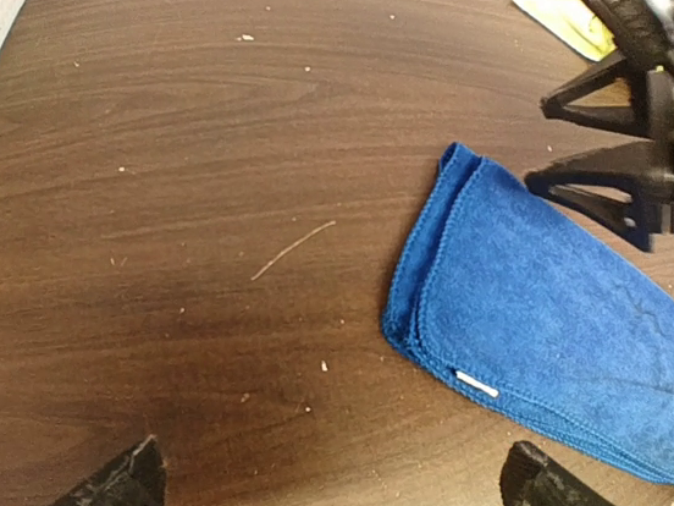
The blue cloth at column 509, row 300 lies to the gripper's right.
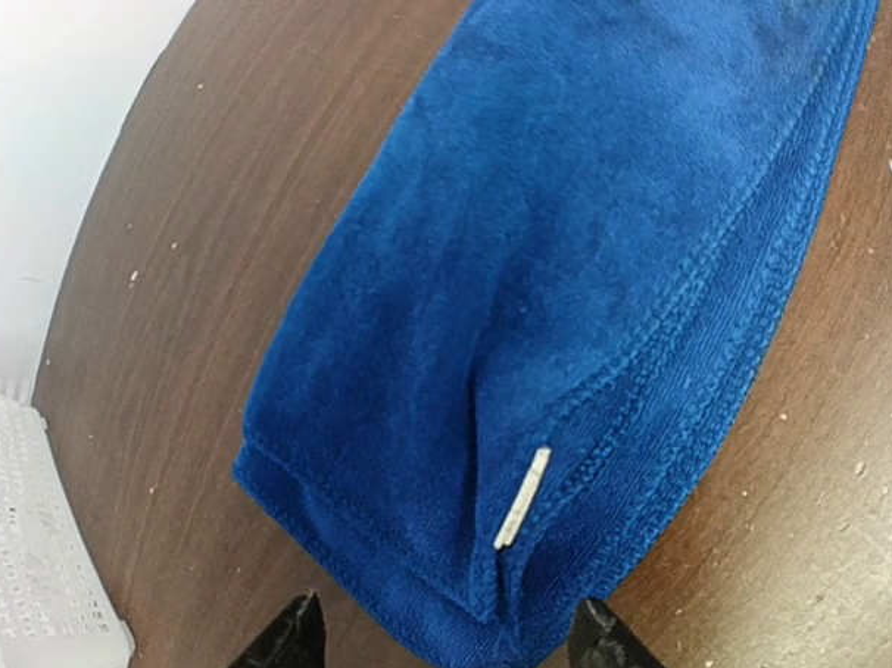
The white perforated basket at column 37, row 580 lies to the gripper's left.
